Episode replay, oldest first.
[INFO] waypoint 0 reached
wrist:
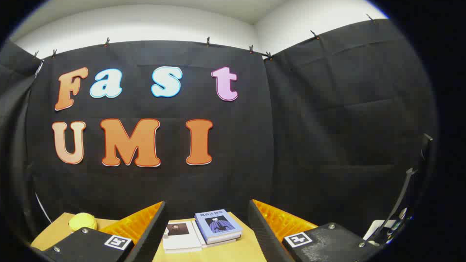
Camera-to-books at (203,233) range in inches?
20.0 inches
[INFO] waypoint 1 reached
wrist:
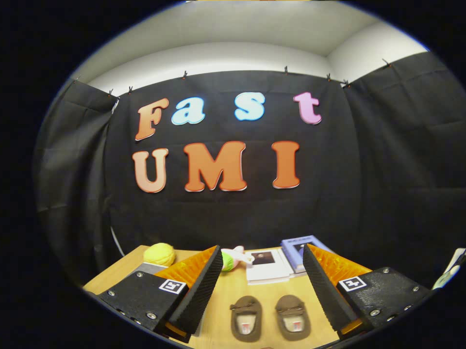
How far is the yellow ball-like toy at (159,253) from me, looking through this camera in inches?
23.1 inches
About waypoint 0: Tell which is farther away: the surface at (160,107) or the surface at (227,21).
the surface at (227,21)
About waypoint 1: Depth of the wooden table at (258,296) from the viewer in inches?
14.5 inches
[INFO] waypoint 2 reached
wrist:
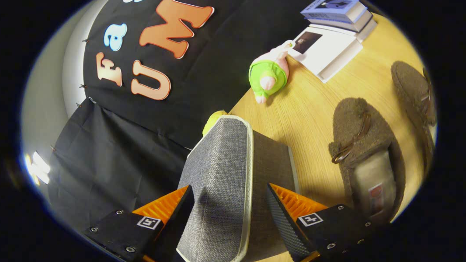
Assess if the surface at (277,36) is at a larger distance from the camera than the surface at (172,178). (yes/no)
no
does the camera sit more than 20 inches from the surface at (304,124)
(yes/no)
no
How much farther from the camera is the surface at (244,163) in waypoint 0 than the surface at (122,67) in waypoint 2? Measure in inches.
15.6 inches
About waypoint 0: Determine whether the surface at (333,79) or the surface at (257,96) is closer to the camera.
the surface at (333,79)
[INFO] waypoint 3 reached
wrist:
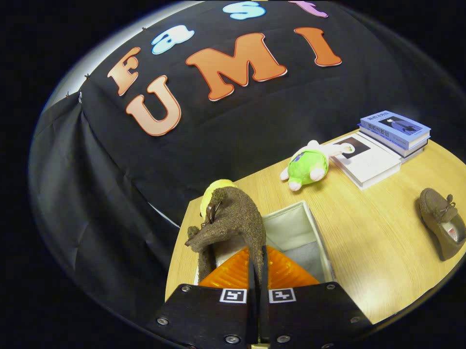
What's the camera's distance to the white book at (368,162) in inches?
13.6 inches
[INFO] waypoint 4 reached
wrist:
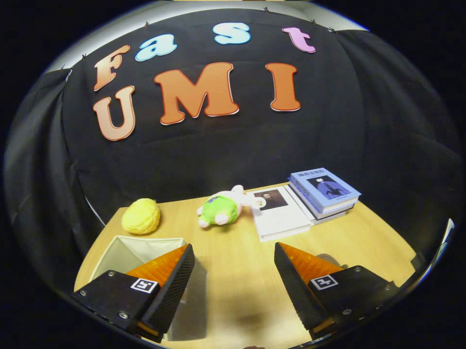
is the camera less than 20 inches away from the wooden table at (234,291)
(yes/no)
yes
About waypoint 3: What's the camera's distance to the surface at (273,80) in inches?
21.1 inches
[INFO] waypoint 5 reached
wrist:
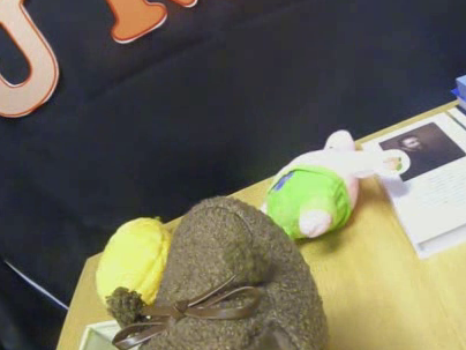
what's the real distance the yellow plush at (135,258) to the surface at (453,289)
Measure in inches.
17.8 inches
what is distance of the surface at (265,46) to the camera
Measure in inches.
26.4 inches
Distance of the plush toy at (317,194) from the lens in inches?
17.8 inches
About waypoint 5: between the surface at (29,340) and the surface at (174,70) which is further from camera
the surface at (29,340)
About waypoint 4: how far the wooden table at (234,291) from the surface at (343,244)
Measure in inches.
12.8 inches
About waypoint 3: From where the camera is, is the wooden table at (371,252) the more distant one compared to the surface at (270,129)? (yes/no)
no
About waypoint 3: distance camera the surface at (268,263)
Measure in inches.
4.0 inches
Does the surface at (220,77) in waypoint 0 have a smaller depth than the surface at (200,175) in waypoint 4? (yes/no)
no
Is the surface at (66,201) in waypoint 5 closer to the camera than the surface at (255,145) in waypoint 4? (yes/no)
no
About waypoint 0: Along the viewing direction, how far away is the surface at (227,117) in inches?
39.7 inches
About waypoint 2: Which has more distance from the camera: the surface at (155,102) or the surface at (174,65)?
the surface at (155,102)
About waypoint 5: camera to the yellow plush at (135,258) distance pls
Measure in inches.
22.4 inches
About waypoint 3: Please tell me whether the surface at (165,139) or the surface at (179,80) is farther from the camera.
the surface at (165,139)
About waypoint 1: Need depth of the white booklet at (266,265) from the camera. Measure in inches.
20.7 inches
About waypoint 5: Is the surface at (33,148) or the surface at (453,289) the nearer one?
the surface at (453,289)
